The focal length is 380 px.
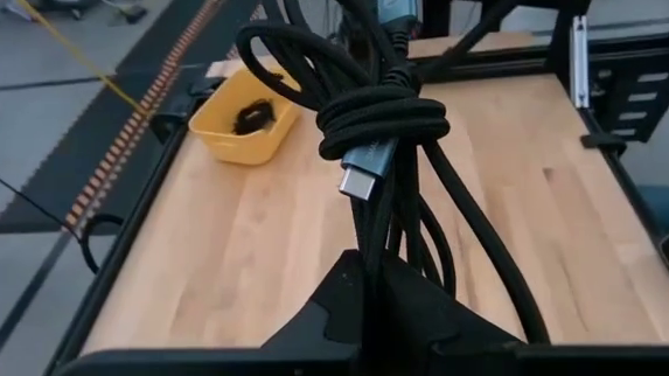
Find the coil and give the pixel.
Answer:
(395,249)

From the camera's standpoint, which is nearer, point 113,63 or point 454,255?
point 454,255

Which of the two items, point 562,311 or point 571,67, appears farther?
point 571,67

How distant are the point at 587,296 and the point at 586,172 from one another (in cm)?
20.3

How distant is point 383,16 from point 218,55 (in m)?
2.865

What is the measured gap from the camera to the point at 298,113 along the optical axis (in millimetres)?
724

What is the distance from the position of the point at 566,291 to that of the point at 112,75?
3.172 meters

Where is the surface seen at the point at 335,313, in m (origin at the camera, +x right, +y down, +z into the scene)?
(0.000, 0.022, 0.065)

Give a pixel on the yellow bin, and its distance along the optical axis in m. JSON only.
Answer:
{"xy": [220, 140], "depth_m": 0.626}

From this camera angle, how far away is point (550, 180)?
1.775 ft

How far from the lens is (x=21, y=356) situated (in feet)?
4.540

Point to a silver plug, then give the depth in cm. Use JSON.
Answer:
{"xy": [361, 173], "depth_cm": 9.6}

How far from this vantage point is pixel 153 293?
1.692 ft

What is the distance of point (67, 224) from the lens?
1.799 meters

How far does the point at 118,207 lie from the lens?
6.045 feet

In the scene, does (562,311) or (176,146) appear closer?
(562,311)

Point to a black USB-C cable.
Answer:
(369, 115)

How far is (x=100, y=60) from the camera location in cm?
298.4

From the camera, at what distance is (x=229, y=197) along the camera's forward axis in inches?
24.36

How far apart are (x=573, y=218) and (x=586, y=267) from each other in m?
0.074

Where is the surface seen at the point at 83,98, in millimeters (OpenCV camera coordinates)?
(-1745, -620, 2631)
